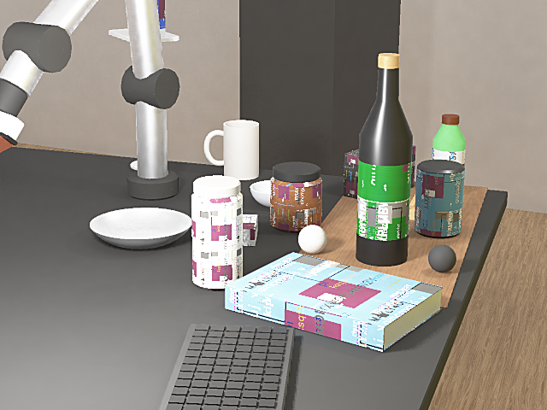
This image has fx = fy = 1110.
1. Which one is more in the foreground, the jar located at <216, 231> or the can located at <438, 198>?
The jar
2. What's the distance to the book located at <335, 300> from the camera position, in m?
1.39 m
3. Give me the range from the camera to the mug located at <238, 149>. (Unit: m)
2.02 m
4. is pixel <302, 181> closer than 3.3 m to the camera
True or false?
True
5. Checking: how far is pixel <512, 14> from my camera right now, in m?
4.24 m
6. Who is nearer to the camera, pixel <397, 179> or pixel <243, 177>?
Pixel <397, 179>
